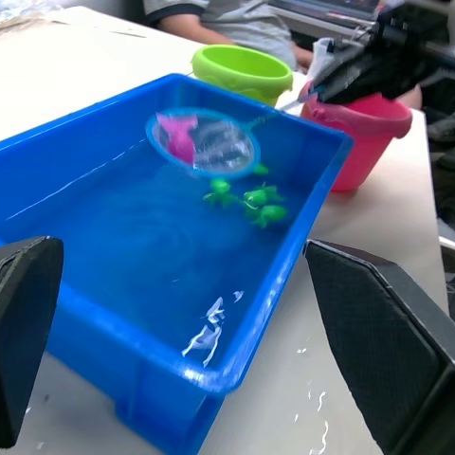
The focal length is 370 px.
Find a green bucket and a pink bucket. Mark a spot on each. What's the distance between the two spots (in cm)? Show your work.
Green bucket: pixel (245, 63), depth ~ 46.9 cm
Pink bucket: pixel (373, 118), depth ~ 33.0 cm
Offset across the image ~ 14.1 cm
Depth offset = 46.9 - 33.0 = 13.9 cm
Distance = sqrt(offset across the image**2 + depth offset**2) = sqrt(14.1**2 + 13.9**2) = 19.8 cm
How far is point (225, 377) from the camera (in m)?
0.14
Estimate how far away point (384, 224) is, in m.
0.39
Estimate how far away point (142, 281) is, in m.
0.25
